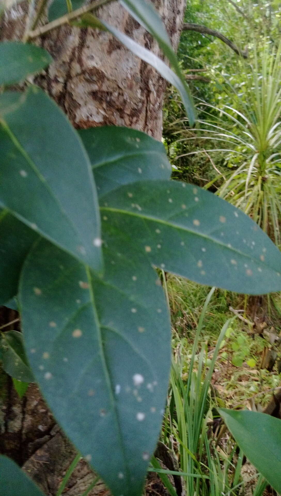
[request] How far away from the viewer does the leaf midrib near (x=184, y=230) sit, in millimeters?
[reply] ~219 millimeters.
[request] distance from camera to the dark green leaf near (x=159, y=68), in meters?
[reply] ~0.23 meters.
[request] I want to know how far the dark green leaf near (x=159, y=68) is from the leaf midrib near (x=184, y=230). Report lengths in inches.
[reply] ~4 inches.
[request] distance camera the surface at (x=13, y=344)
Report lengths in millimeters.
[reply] ~326 millimeters.
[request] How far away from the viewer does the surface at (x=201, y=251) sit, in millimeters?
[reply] ~215 millimeters.
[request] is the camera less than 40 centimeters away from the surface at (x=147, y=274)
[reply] Yes.
